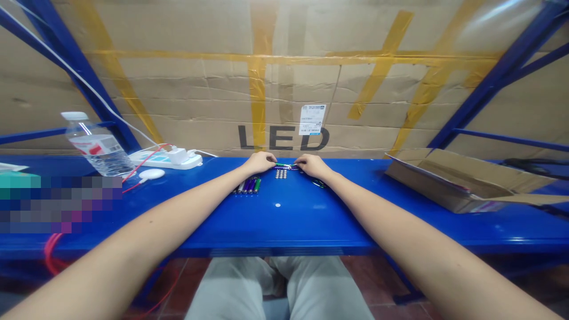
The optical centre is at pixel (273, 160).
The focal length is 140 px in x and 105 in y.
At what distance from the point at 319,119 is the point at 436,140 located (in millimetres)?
467

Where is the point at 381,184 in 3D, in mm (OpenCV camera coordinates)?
(316, 92, 410)

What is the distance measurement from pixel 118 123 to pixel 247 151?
0.426m

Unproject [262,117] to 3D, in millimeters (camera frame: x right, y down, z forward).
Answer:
(-37, -191, 468)

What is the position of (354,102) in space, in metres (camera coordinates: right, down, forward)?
(0.251, -0.238, 0.431)

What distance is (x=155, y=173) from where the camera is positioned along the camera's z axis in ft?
1.310

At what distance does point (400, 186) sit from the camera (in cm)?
39.9

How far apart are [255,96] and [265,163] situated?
0.269 m

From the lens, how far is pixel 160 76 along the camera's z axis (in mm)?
383

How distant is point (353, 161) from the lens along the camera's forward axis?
56.7cm

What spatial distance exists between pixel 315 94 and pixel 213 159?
1.551 ft

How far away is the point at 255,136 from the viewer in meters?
0.515

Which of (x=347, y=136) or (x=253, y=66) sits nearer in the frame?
(x=253, y=66)

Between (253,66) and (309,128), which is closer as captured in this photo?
(253,66)

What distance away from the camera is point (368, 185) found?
40.3cm

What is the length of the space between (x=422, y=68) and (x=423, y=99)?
0.117 m

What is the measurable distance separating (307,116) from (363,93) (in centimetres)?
17.3

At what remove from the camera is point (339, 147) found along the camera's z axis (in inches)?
21.63

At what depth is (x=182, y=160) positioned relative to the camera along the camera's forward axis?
44.5 centimetres

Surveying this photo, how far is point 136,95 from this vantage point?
414 millimetres
